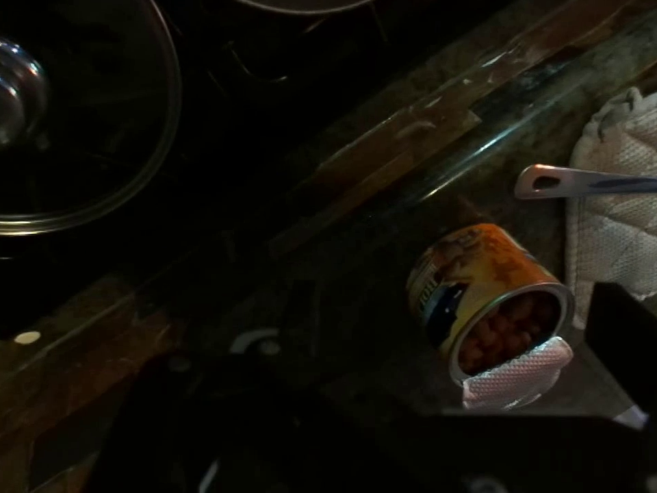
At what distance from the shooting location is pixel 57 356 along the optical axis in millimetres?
483

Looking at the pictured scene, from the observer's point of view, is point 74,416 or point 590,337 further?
point 74,416

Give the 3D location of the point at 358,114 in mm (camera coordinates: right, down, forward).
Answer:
(26, -114, 436)

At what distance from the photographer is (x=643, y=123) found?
29.3cm

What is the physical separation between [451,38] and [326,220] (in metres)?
0.210

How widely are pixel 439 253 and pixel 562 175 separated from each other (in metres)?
0.088

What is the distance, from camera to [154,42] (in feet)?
0.951

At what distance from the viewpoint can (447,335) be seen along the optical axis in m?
0.277

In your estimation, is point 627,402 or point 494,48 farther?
point 627,402

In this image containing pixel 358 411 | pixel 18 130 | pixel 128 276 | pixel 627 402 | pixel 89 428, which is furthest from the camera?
pixel 627 402

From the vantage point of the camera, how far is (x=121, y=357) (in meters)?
0.424

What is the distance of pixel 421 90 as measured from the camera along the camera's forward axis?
17.24 inches

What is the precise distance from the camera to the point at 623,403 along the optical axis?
1.883 ft

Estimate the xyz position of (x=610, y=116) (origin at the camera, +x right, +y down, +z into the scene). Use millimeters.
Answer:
(164, -76, 283)

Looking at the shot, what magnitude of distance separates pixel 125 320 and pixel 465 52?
38.2cm

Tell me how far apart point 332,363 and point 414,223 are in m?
0.119

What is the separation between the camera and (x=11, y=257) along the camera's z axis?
1.252 feet

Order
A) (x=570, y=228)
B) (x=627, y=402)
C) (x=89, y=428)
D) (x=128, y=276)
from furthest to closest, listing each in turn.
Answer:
(x=627, y=402) > (x=128, y=276) > (x=89, y=428) > (x=570, y=228)

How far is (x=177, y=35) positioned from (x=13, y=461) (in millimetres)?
372

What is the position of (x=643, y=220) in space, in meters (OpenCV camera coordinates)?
(0.229, -0.019, 0.352)

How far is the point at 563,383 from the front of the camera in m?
0.499

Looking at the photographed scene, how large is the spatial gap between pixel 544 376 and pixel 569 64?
0.637 ft

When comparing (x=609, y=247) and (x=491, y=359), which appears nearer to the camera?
(x=491, y=359)
